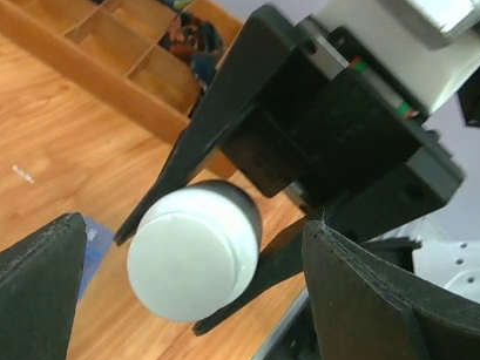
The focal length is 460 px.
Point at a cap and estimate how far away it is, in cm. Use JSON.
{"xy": [195, 249], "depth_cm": 15.9}
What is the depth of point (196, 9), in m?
0.701
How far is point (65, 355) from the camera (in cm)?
12.8
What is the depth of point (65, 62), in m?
0.544
